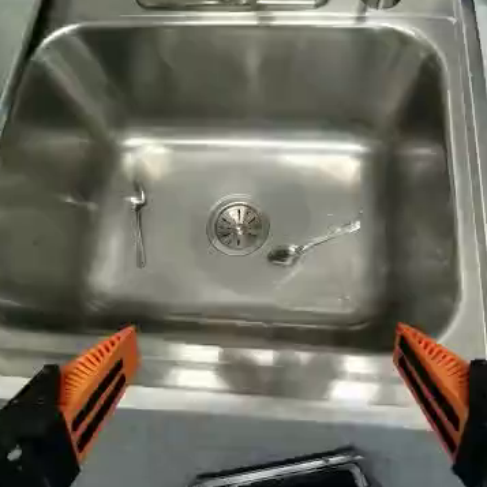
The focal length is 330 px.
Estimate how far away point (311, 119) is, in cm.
57.0
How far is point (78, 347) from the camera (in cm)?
33.9
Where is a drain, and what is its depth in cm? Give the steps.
Position in the image: (238, 224)
Edges: (215, 207), (257, 248)
Size in the image = √((257 - 215)² + (248 - 207)²) = 59 px
Real size ≈ 10.9 cm
Depth = focal length · real size / size in the image = 330 · 10.9 / 59 = 61.0 cm
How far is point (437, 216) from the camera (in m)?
0.384
